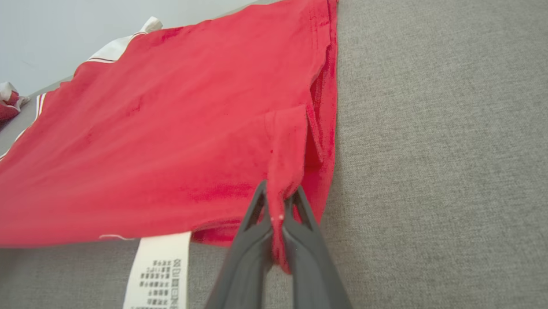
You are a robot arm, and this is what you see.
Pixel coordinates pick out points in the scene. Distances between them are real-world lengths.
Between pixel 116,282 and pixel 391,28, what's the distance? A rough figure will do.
about 281 millimetres
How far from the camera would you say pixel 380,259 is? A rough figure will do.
about 136 millimetres
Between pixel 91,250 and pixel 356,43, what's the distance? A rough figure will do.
about 264 millimetres
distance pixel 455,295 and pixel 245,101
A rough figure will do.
about 187 millimetres
